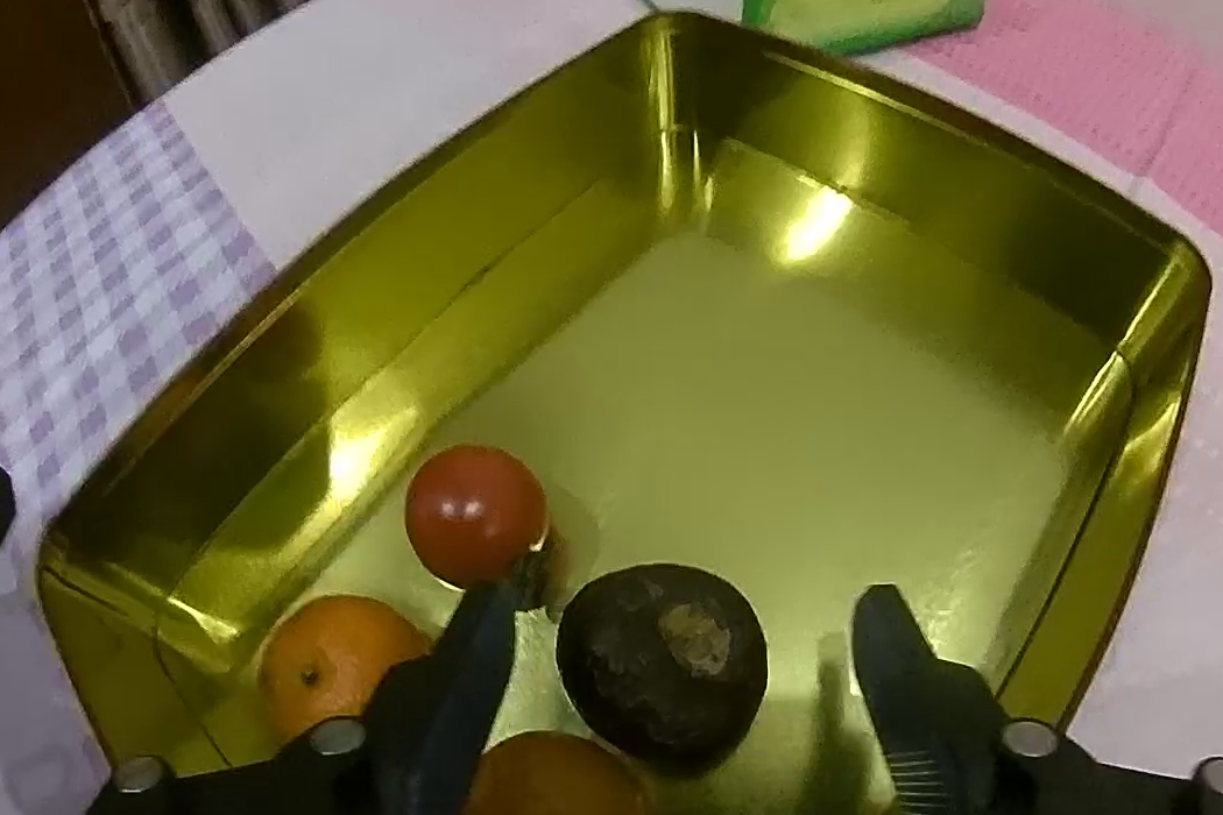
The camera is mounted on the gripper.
Input: 0.08 m wide hole, the dark wrinkled avocado located at 661,649 pass or not
Output: Yes
Input: Quick one: depth of the gold tin tray?
Output: 0.19 m
Input: Quick check: how far is the gold tin tray located at 796,328 from the red tomato located at 473,502?
Output: 0.10 m
Input: depth from camera for the dark wrinkled avocado located at 661,649
Output: 0.12 m
